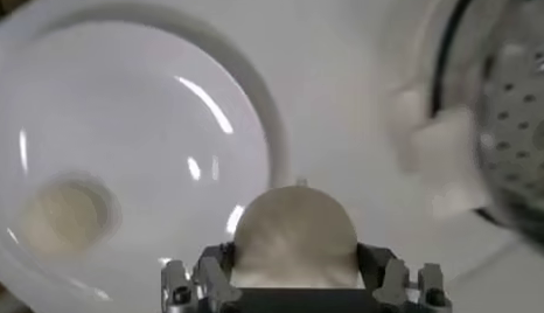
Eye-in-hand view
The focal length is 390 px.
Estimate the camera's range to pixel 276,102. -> About 17.8 in from the camera.
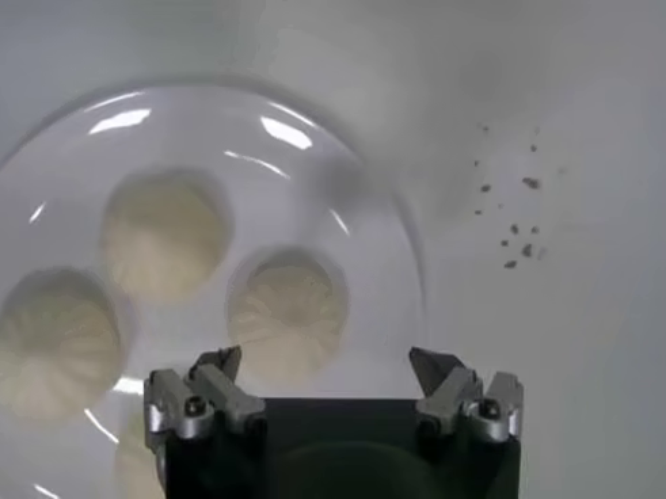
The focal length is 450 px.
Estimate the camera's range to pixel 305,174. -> About 13.0 in from the camera.
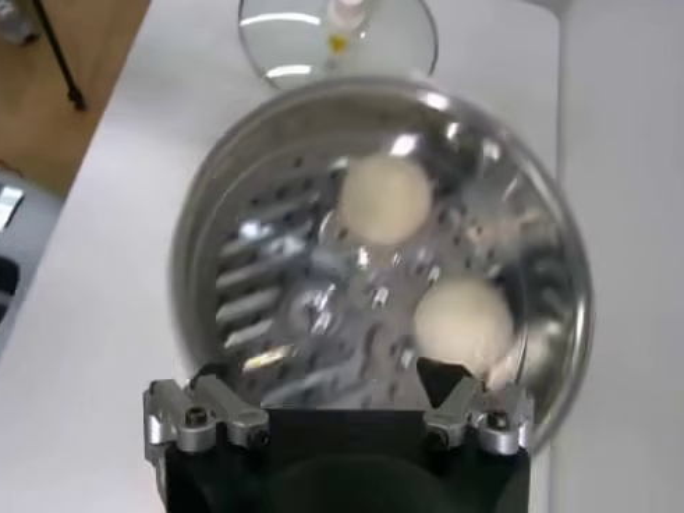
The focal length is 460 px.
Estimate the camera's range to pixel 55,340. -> About 17.6 in from the camera.
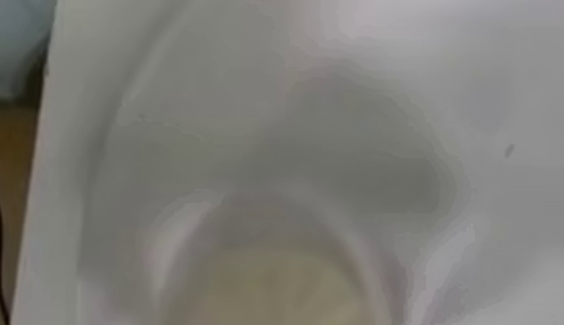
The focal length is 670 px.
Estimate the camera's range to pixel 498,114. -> About 10.0 in from the camera.
